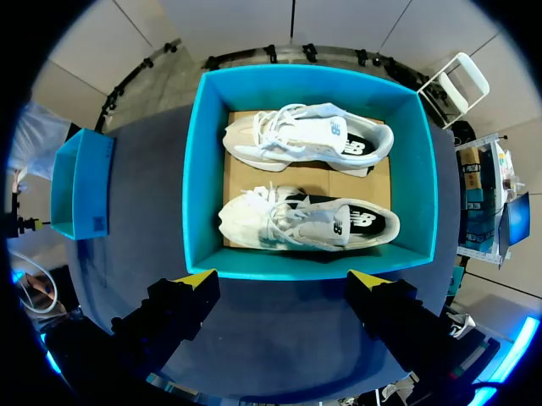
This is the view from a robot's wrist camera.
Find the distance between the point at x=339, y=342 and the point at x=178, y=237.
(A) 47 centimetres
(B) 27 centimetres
A
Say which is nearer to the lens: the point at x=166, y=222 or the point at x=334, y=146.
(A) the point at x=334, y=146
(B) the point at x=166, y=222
A
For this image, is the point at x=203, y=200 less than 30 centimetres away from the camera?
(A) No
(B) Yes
B
